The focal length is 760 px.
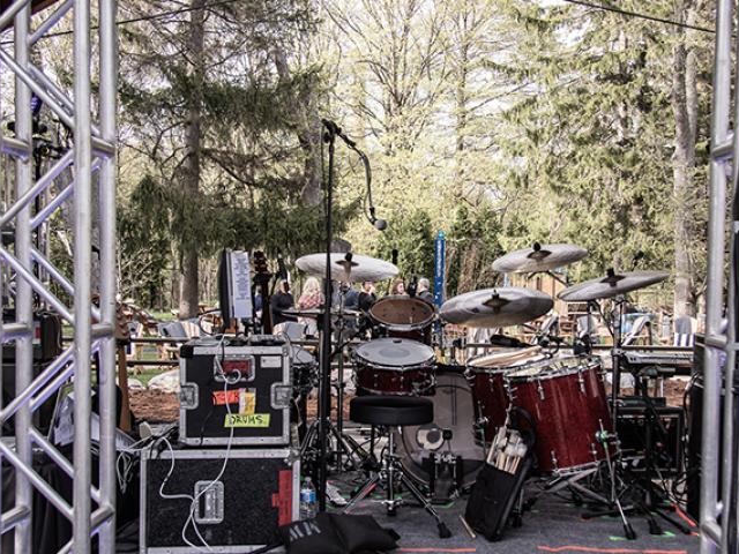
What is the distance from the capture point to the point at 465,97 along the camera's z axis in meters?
22.5

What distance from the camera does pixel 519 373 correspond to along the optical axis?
15.5 feet

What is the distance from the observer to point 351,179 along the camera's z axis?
884 inches

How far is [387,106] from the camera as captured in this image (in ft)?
77.5

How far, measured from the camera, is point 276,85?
39.7ft

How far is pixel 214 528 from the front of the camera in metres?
4.00

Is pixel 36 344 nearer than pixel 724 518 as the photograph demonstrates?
No

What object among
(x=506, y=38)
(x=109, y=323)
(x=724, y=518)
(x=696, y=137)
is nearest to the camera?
(x=724, y=518)

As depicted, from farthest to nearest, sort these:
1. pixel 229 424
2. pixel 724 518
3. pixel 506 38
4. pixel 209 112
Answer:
pixel 506 38 > pixel 209 112 > pixel 229 424 > pixel 724 518

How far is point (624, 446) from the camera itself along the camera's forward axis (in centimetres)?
552

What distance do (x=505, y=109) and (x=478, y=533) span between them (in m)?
13.9

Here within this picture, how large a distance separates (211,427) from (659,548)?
2.53m

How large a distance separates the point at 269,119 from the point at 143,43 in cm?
214

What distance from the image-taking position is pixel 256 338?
4.35 meters

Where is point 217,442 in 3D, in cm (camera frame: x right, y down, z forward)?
(-81, 88, 410)

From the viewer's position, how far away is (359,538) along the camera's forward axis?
152 inches

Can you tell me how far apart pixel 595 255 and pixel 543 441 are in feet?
41.9

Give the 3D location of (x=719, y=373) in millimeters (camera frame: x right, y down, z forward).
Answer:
(1238, 341, 2627)

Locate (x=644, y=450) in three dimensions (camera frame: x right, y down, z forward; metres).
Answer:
(1.95, 1.23, 5.29)

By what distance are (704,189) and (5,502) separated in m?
15.1

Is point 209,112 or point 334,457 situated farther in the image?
point 209,112

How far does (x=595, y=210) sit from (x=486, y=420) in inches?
476

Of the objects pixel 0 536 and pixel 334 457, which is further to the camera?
pixel 334 457
